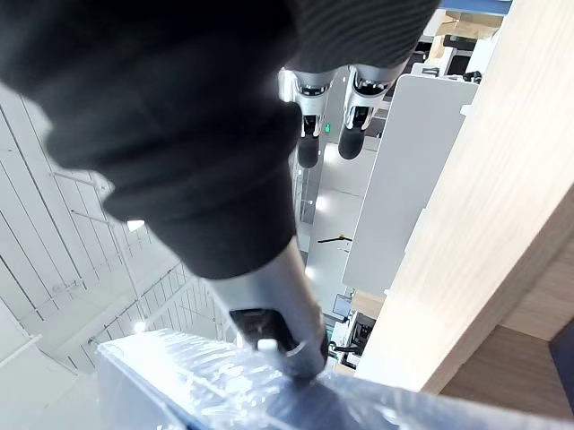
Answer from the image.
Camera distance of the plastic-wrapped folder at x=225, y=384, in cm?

The depth is 10.1 cm.

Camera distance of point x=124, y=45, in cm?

The depth is 4.2 cm.

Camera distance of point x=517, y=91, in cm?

The depth is 25.5 cm.

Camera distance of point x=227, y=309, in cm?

The depth is 7.4 cm.

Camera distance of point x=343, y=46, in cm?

The depth is 8.6 cm.

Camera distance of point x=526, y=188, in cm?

The depth is 18.2 cm.

